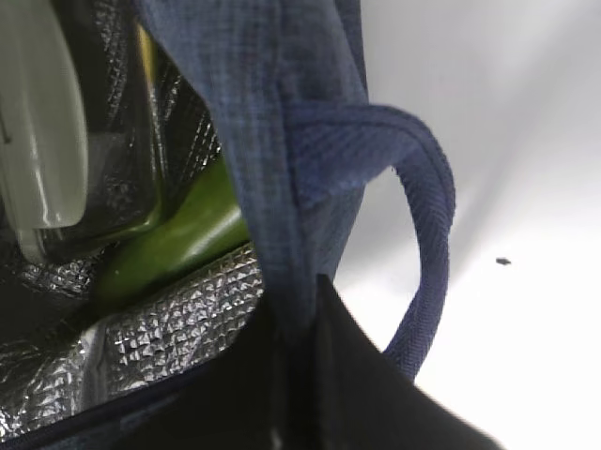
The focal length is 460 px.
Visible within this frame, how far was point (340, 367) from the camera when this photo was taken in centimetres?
7.7

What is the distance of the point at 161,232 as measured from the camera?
0.661 feet

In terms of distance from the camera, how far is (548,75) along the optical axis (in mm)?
205

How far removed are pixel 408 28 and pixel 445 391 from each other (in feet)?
0.600

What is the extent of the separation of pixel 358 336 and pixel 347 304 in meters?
0.165

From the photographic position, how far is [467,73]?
0.215m

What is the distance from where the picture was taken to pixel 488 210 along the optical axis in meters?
0.221

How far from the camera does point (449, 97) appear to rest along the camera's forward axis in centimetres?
21.9

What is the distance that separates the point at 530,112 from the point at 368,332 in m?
0.134

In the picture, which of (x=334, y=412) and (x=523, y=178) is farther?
(x=523, y=178)

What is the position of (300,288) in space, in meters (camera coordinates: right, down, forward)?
(0.000, 0.018, 0.104)

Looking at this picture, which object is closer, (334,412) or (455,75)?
(334,412)

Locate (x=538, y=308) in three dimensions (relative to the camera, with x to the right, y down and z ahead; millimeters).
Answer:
(111, 48, 219)

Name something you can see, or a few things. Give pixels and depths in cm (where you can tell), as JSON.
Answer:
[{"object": "cucumber", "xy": [177, 244], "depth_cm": 20.0}, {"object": "pale sage lunch box", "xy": [37, 123]}]

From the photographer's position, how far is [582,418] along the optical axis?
219mm

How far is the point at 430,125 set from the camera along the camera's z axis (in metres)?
0.224
